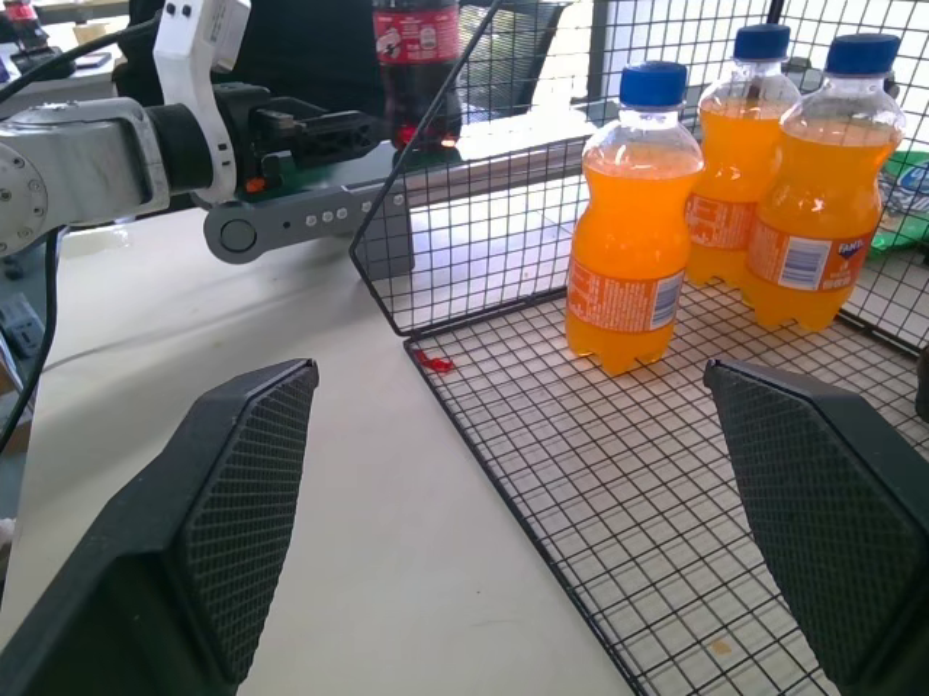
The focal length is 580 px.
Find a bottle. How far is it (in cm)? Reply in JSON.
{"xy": [643, 160], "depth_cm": 26.6}
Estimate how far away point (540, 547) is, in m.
0.242
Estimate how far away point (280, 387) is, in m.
0.084
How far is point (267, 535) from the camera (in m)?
0.076
